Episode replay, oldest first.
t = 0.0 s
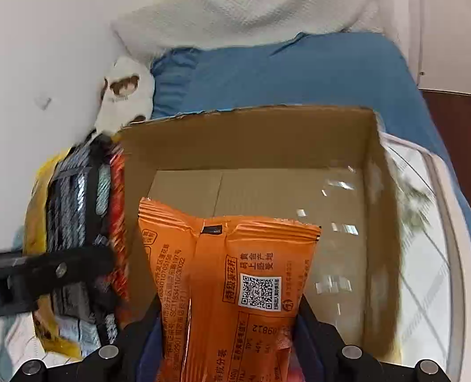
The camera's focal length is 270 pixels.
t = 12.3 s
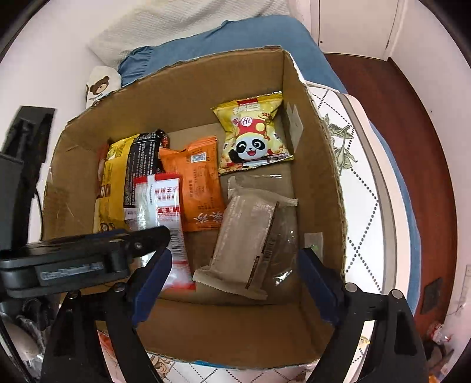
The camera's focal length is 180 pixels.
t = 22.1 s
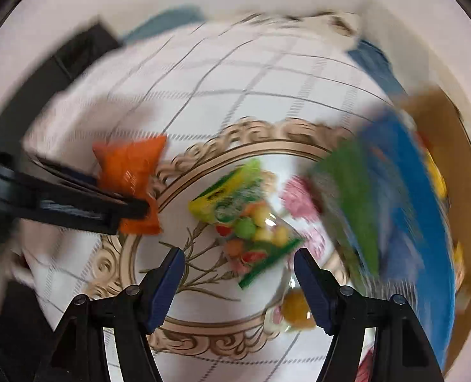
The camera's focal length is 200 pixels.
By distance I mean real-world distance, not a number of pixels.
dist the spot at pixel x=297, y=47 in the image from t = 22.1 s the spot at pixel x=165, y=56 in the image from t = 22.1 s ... 16.9 centimeters
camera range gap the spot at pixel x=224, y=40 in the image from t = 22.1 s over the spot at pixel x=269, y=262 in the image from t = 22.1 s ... 6.2 centimeters
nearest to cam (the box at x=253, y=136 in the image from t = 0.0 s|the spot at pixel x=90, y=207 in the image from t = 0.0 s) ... the spot at pixel x=90, y=207 in the image from t = 0.0 s
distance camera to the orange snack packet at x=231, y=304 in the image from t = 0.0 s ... 10.0 centimeters
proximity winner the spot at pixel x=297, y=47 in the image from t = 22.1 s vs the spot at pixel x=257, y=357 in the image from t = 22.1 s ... the spot at pixel x=257, y=357 in the image from t = 22.1 s
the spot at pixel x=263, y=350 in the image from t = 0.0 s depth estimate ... 9.6 centimeters
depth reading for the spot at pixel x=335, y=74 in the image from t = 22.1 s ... 19.1 centimeters
